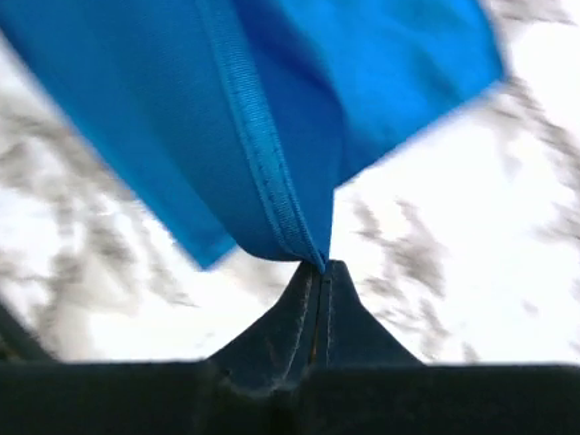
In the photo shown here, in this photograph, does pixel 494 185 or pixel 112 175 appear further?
pixel 494 185

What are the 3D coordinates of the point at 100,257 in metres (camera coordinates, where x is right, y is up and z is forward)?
(-0.102, -0.022, 0.295)

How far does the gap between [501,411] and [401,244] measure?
0.941 ft

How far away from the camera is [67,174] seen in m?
0.28

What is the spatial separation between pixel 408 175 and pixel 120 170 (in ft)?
0.52

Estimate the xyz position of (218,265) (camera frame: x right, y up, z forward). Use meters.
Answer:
(-0.040, -0.027, 0.303)

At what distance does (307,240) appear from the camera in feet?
0.48

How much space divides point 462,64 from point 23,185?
0.24 m

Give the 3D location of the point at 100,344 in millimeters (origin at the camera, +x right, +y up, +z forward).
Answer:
(-106, -72, 309)

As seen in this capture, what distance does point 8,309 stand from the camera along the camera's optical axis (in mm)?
299

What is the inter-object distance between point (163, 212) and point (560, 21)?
0.25m

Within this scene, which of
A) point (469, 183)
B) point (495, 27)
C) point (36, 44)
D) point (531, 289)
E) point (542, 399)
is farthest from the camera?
point (531, 289)

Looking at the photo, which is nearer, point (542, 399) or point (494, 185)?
point (542, 399)

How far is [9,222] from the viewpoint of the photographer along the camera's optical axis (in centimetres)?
28.5

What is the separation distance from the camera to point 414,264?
0.32 metres

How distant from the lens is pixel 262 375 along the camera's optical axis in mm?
72

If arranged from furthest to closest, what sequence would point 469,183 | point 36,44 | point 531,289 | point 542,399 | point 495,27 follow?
1. point 531,289
2. point 469,183
3. point 495,27
4. point 36,44
5. point 542,399

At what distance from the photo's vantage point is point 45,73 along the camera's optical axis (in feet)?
0.86

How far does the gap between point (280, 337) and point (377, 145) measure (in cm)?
20.8

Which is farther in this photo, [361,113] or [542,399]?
[361,113]

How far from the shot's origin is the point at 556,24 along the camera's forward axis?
0.938 ft

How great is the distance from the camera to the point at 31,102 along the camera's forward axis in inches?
10.62

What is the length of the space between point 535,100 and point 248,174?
0.727 feet
